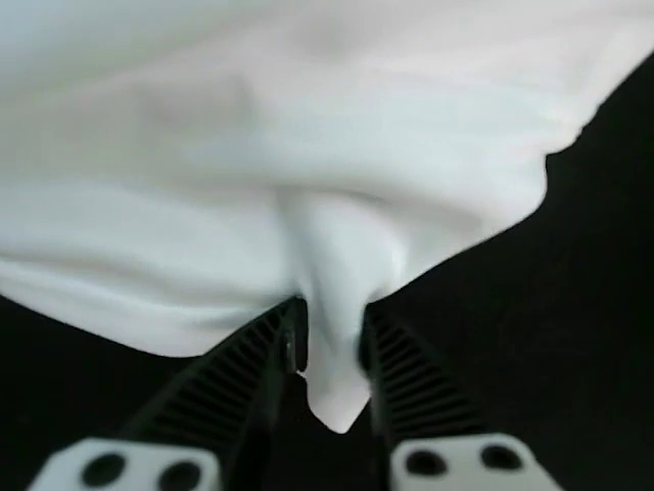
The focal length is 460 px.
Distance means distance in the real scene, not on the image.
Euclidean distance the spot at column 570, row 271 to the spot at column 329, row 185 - 6.9 cm
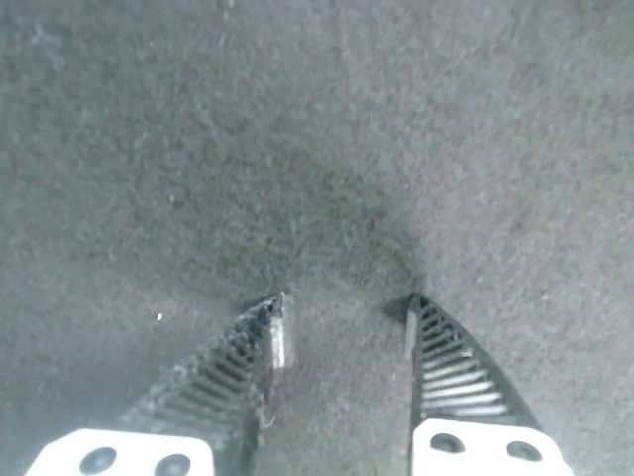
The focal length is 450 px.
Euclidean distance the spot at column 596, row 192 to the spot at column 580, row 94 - 2.5 cm
